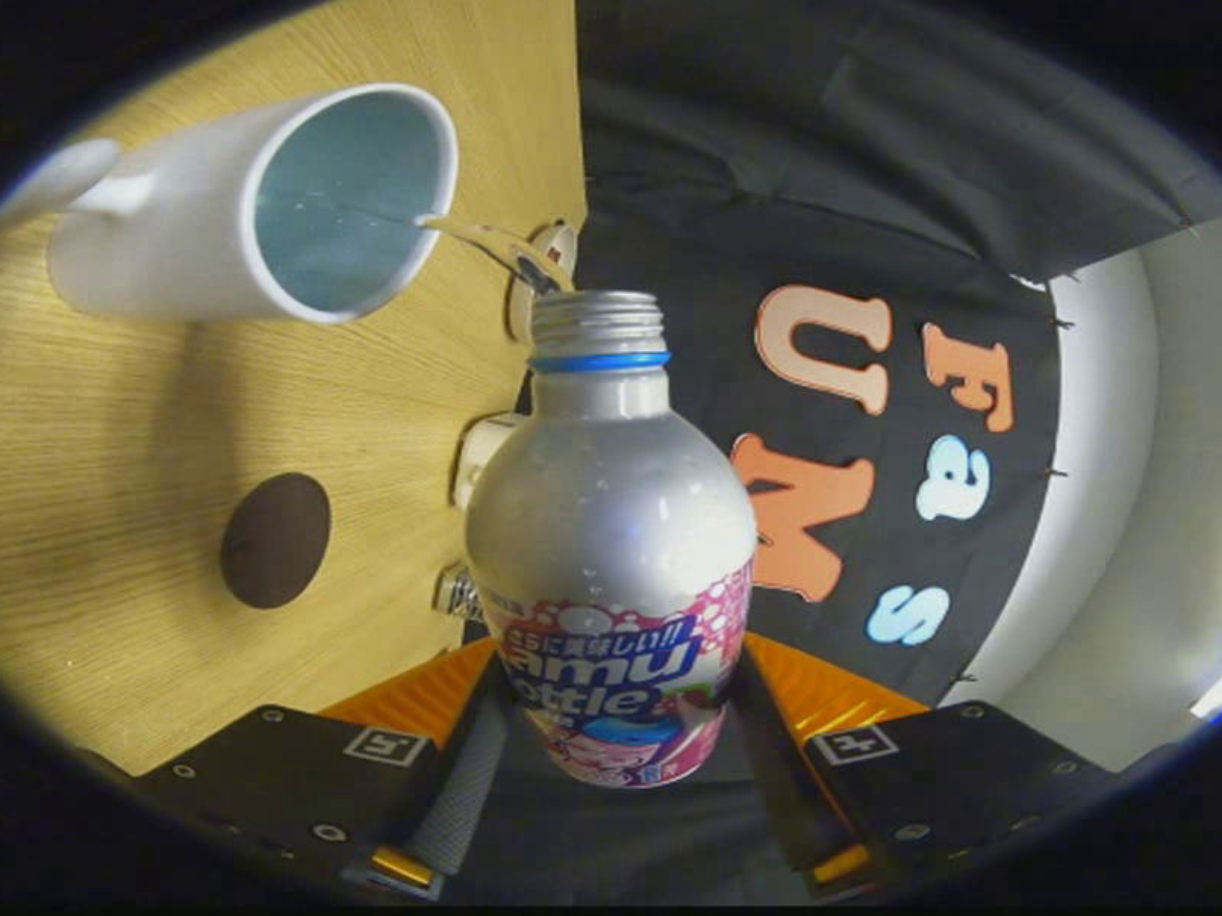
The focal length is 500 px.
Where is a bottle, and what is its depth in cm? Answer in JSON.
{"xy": [614, 524], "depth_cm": 8.7}
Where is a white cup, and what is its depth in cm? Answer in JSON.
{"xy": [243, 221], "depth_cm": 6.1}
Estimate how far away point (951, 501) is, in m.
0.813
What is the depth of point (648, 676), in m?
0.096
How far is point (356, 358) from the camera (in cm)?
29.4
